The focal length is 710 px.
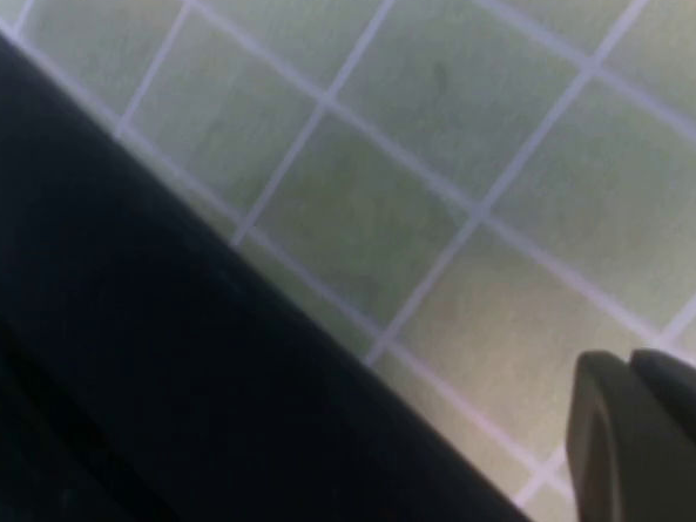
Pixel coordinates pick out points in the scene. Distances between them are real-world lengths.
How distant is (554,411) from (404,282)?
0.048 meters

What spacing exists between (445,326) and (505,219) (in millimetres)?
30

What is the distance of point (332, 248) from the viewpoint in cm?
18.7

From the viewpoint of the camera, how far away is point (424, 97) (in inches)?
7.00

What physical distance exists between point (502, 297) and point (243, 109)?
8.6 centimetres

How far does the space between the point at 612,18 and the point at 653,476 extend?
125 millimetres

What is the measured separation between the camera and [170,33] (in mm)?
204

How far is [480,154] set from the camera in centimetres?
17.3

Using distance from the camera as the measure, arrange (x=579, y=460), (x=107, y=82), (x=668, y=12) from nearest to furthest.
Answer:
(x=579, y=460)
(x=668, y=12)
(x=107, y=82)

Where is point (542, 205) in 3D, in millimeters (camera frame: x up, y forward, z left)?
(13, 168, -46)

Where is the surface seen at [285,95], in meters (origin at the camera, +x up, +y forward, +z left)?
(0.044, 0.191, 0.017)

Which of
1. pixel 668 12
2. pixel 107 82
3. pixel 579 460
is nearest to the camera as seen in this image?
pixel 579 460

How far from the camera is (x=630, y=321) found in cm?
16.1

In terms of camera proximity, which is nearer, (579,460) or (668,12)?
(579,460)

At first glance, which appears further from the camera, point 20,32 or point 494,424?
point 20,32

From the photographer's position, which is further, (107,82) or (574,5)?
(107,82)

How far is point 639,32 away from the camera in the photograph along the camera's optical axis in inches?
6.32

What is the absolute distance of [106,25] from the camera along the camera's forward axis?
21.2 centimetres

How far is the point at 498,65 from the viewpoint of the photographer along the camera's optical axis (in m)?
0.171

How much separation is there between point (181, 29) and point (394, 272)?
92 mm

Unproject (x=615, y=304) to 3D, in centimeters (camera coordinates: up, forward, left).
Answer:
(-1.0, 16.2, -6.1)

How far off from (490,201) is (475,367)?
0.041 metres

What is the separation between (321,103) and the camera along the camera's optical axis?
0.616 ft
